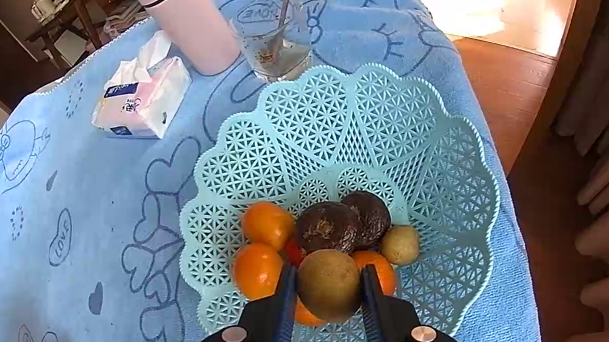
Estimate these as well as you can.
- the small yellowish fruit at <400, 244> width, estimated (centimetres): 2.4
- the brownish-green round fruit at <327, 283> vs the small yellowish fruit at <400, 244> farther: small yellowish fruit
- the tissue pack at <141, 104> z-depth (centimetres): 29.4
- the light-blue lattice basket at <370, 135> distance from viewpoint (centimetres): 23.4
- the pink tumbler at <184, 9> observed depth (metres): 0.260
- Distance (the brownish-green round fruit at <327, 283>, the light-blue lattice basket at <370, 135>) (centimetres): 15.2
